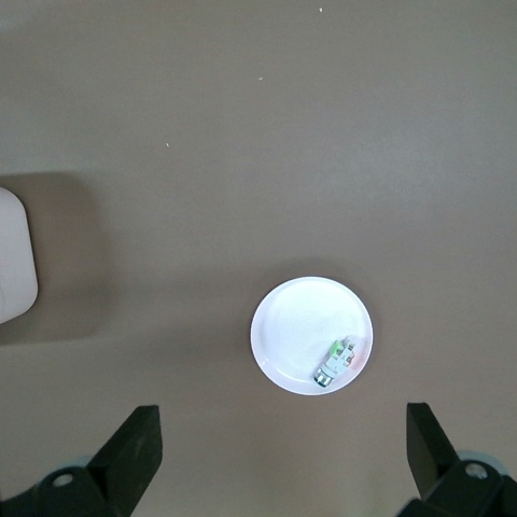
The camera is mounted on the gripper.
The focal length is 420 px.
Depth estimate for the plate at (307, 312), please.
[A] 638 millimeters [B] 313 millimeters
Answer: A
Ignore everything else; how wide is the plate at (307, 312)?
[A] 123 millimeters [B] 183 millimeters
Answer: B
